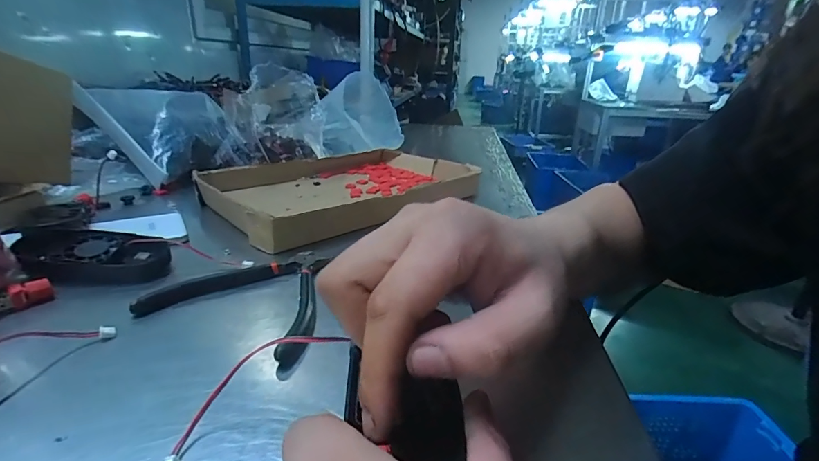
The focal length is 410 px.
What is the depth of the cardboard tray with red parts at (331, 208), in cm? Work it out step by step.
Edges: (204, 203), (481, 171)
Actual span ≈ 36.7 cm
Apparent span = √((481 - 204)² + (203 - 171)²) = 279 px
Distance from the camera = focal length × actual span / apparent span = 410 × 36.7 / 279 = 53.9 cm
